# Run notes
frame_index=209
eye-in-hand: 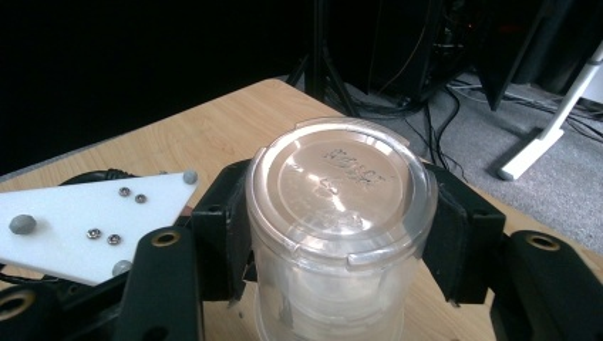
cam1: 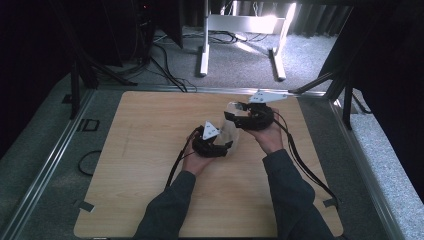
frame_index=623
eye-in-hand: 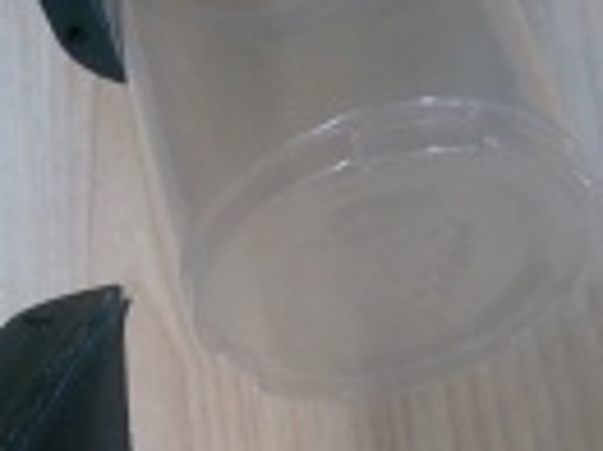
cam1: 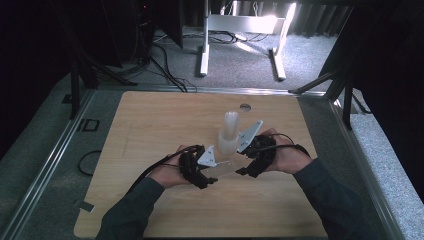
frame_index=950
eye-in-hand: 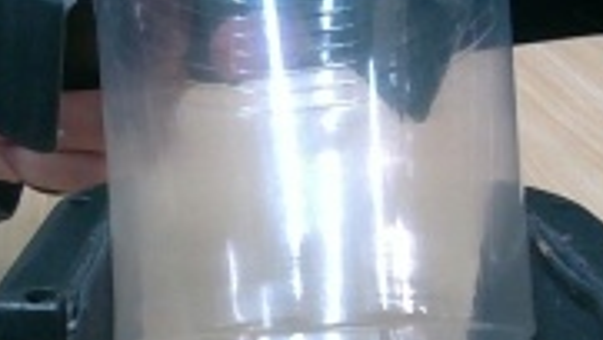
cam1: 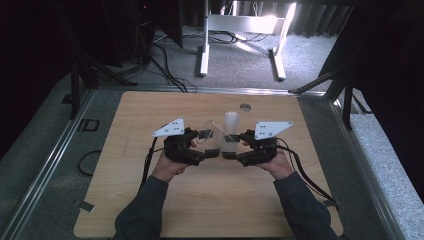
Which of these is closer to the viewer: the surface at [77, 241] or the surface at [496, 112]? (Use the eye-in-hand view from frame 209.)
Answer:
The surface at [77, 241].
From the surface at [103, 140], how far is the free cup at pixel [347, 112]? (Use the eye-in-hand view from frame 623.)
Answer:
16.8 centimeters.
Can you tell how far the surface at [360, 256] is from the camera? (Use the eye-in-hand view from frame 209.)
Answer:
7.1 centimeters.
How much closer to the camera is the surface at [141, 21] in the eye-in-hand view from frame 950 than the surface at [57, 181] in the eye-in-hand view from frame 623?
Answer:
17.8 centimeters.
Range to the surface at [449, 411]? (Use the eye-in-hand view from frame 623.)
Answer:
24.9 centimeters.
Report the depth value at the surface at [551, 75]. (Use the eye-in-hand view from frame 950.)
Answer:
58.6 centimeters.
